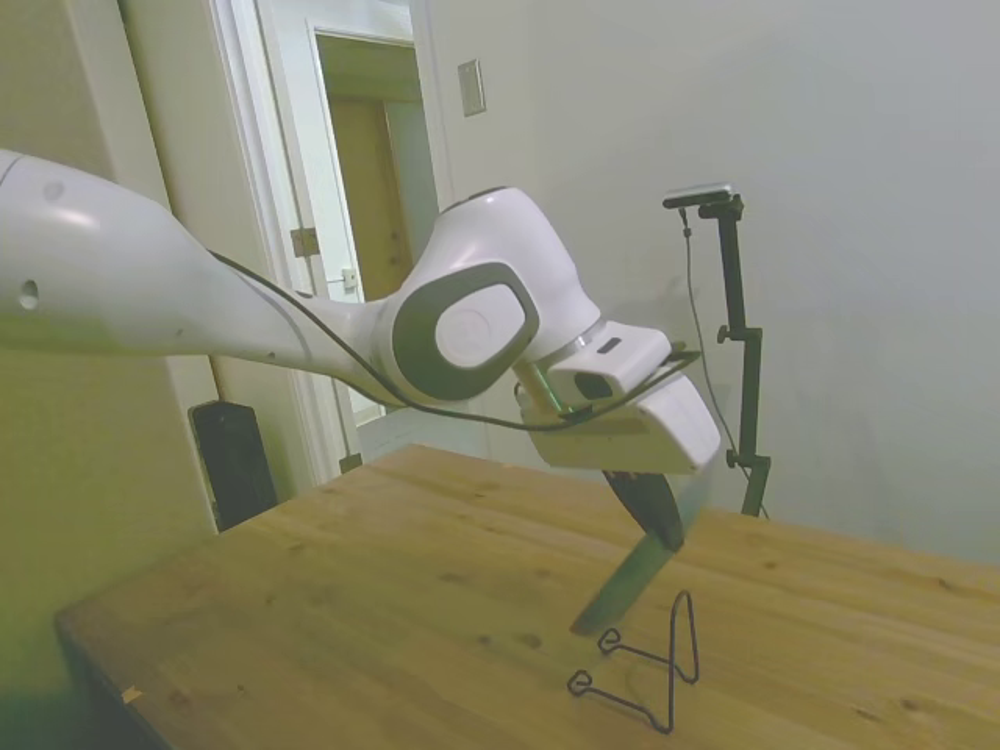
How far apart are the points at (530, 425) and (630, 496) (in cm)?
11.3
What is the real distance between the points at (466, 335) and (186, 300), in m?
0.178
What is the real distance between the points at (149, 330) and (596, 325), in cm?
30.6
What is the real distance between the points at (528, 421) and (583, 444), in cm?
6.8
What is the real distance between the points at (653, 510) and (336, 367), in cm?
29.5
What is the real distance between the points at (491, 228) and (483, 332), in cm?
8.2
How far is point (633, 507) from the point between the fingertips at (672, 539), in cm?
4.8
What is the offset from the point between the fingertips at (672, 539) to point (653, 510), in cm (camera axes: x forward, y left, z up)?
-2.6, 2.3, 3.3
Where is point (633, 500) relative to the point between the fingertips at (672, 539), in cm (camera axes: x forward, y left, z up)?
-1.1, 3.8, 3.8
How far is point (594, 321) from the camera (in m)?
0.484
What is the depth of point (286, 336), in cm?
48.3
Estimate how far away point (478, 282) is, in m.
0.424
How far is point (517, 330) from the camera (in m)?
0.434
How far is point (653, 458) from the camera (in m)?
0.475
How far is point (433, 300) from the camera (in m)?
0.413
